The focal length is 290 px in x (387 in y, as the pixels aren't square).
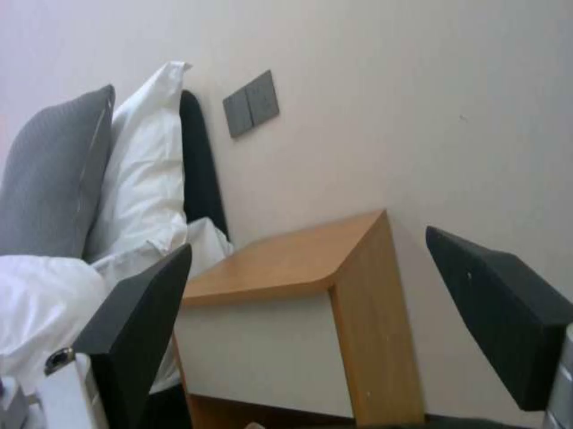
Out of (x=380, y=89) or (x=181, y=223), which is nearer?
(x=380, y=89)

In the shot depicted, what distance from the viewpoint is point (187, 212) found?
0.89m

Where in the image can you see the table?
[286, 261]

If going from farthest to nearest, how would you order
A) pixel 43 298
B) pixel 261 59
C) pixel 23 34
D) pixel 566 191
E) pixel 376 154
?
pixel 23 34 > pixel 261 59 > pixel 376 154 > pixel 566 191 > pixel 43 298

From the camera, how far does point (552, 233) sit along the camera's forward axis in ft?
1.69

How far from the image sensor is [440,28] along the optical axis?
1.807ft

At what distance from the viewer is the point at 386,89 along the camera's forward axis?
62.1cm

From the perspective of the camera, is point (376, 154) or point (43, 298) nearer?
point (43, 298)

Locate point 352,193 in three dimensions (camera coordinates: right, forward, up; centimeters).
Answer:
(15.8, 70.0, 4.3)

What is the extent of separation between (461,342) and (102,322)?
2.374 ft

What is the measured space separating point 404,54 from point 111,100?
72.3 cm

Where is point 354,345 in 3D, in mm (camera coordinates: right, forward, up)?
(97, 414, -138)

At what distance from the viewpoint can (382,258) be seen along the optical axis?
0.58m

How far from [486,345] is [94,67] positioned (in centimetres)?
144.8

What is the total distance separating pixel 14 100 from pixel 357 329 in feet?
6.75

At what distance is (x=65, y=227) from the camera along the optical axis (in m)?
0.64

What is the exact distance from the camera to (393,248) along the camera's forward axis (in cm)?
66.2

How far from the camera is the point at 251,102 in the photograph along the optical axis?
802 mm
